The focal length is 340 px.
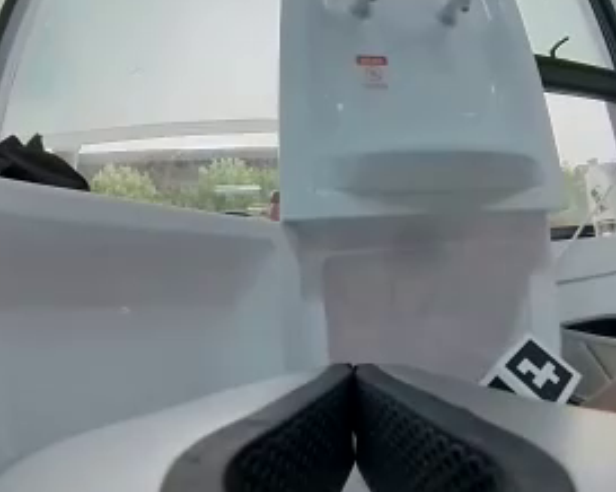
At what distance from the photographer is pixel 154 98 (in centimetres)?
98.0

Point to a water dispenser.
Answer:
(402, 75)

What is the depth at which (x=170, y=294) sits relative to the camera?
9.26 inches

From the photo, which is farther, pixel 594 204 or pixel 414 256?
pixel 594 204

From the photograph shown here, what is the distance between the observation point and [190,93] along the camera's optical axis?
98.5 centimetres

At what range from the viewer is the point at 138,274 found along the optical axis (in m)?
0.210

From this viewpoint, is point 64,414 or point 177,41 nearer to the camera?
point 64,414

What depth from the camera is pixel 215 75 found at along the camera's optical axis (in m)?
0.993

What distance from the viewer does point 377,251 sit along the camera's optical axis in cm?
32.3

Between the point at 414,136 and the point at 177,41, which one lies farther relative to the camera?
the point at 177,41

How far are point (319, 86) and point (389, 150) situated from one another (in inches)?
4.27

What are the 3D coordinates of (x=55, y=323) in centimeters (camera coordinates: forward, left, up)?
(17.5, 14.4, -4.7)

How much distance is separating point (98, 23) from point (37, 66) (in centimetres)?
27.1

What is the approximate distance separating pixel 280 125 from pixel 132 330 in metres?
0.201

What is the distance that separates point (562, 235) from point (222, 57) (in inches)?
49.74

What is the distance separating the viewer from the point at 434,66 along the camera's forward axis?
1.088 ft

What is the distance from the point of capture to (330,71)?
32.4 cm

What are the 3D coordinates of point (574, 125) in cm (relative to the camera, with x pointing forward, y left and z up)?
(109.4, -108.8, 47.2)
